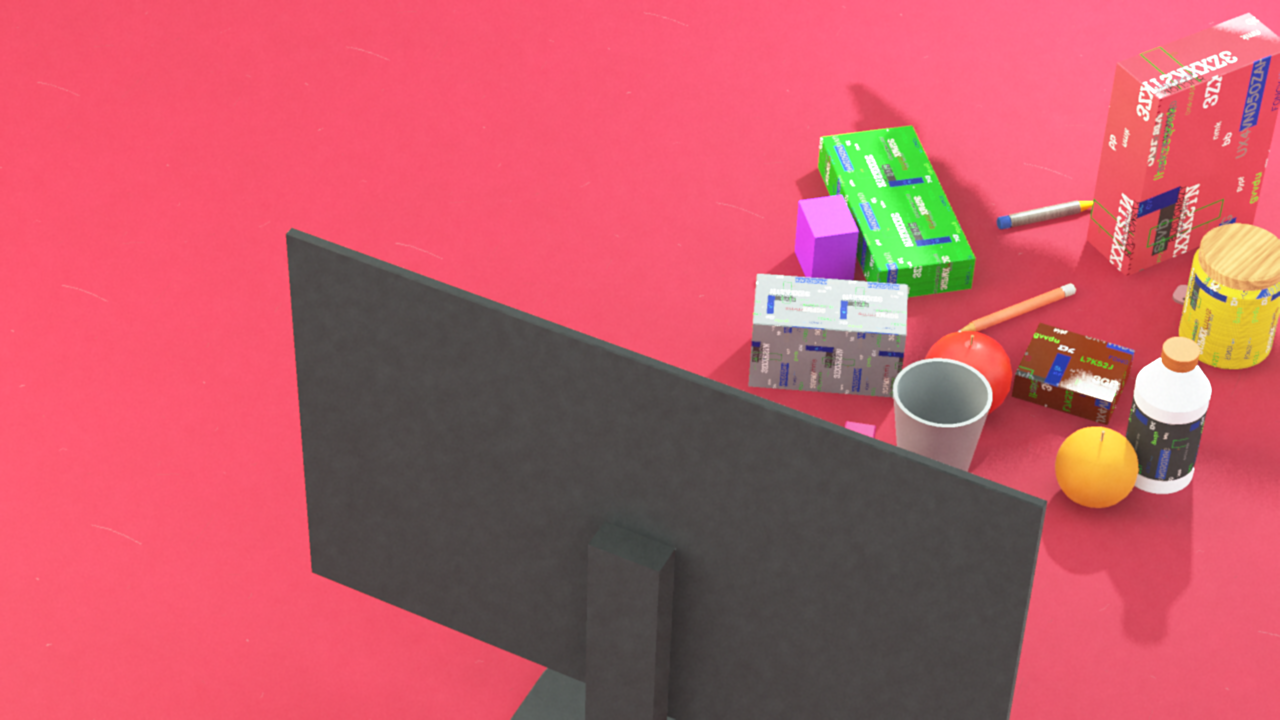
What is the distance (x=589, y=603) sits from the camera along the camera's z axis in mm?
2048

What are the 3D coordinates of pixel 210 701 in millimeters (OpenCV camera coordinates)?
(-335, 266, 2258)

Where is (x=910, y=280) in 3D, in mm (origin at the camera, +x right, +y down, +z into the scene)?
(244, -72, 2609)

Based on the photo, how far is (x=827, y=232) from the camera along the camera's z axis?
2.594 meters

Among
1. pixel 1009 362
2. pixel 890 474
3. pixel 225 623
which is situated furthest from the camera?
pixel 1009 362

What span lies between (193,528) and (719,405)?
65.8 cm

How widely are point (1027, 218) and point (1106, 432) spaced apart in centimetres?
34.1

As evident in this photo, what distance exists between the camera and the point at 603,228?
8.803 feet

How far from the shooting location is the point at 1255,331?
2.529 meters

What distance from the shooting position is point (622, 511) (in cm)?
201.1

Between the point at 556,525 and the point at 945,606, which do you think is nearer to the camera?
the point at 945,606

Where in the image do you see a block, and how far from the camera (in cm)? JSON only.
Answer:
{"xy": [826, 238], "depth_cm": 259.3}

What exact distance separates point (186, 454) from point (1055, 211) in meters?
0.839

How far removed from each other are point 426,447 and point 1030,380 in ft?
2.173

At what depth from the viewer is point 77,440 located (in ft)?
8.084

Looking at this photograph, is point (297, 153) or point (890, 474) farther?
point (297, 153)

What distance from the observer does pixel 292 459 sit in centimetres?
245.4

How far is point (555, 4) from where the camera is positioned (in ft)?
9.630
